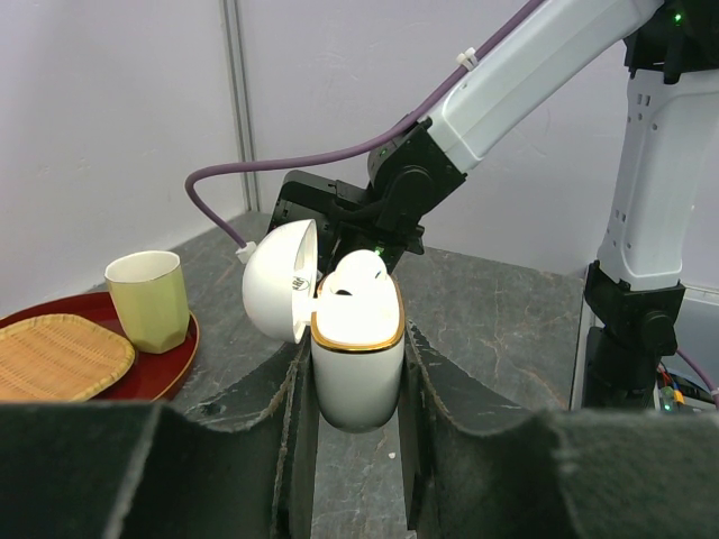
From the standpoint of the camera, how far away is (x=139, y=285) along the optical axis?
0.485 meters

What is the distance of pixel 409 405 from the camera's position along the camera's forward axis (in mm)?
100

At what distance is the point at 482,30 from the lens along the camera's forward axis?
0.683 m

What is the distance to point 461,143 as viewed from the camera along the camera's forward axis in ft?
1.097

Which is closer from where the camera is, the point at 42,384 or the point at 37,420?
the point at 37,420

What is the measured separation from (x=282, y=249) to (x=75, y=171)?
72.5 cm

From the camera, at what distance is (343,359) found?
96mm

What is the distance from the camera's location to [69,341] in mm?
546

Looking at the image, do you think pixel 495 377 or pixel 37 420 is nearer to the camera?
pixel 37 420

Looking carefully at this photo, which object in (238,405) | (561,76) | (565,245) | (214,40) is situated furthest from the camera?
(214,40)

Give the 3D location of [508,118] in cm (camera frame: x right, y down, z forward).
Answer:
(10.8, -11.7, 33.3)

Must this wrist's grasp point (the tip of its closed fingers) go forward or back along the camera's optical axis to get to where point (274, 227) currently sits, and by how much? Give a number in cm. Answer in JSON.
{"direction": "forward", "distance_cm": 21.2}

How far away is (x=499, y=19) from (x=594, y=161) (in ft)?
0.868

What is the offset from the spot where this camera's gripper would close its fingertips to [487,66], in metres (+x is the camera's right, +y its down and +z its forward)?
(0.090, -0.169, 0.171)

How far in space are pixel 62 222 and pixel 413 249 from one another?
0.582 metres

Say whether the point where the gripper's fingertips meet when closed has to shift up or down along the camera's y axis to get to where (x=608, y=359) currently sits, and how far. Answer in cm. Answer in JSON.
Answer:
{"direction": "down", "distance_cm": 7.9}

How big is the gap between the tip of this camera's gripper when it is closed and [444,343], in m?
0.450

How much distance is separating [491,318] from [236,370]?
1.165ft

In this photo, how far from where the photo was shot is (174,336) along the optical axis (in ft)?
1.782

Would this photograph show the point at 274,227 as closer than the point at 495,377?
Yes

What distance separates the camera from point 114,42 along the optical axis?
26.60 inches

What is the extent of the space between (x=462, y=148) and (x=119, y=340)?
0.461 metres

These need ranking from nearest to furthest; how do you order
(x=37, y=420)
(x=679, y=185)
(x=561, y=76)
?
(x=37, y=420), (x=561, y=76), (x=679, y=185)

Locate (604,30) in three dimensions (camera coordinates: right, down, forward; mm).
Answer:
(169, -170, 308)

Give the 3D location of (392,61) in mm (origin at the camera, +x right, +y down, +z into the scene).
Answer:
(46, -367, 764)

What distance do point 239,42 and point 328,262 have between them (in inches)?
27.52

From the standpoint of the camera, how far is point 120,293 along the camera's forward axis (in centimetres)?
49.1
